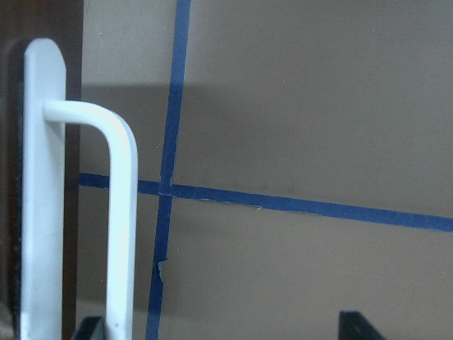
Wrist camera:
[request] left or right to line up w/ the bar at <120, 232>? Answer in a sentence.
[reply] The lateral correction needed for the bar at <120, 232> is to the left.
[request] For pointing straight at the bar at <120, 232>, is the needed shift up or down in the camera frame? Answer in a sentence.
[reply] To point straight at the bar at <120, 232>, the robot's hand shifts in its camera picture up.
